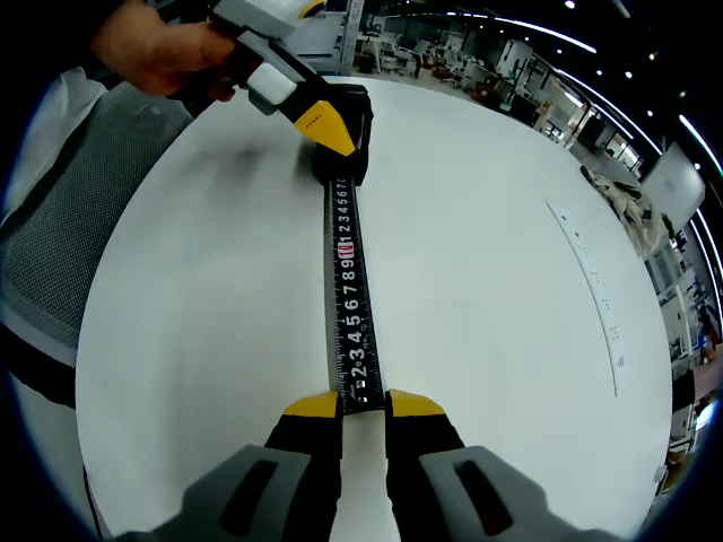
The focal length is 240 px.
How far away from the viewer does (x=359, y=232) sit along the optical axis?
17.0cm

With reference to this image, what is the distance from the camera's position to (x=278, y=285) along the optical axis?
0.156 meters

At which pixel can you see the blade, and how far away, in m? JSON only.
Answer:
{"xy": [347, 306], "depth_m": 0.135}

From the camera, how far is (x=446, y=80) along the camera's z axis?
323.2 centimetres

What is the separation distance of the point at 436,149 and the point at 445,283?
211mm

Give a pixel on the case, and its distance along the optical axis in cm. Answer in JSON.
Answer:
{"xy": [357, 111], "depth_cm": 15.8}

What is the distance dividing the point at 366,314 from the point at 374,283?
3.7cm

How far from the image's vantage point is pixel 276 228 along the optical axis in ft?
0.584

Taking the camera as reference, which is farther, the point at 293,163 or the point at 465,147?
the point at 465,147

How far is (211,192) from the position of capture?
0.189 meters

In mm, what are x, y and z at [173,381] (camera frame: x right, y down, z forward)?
(-127, 68, 110)

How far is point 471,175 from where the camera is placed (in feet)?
0.863

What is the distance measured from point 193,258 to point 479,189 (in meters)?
0.304

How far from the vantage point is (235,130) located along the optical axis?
0.826ft

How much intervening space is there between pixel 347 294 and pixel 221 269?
98 millimetres

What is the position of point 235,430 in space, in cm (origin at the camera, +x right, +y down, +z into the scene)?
(-7.7, 9.0, 10.6)

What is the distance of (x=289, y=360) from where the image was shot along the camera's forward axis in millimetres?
134

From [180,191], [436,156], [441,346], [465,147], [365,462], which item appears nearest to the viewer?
[365,462]

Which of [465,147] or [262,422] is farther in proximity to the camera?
[465,147]
